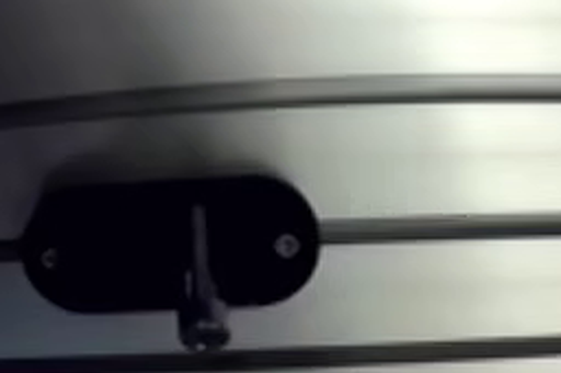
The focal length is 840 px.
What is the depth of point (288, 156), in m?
0.280
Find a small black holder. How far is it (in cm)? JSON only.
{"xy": [196, 249], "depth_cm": 26.2}
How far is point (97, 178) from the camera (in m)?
0.282
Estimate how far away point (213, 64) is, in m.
0.264
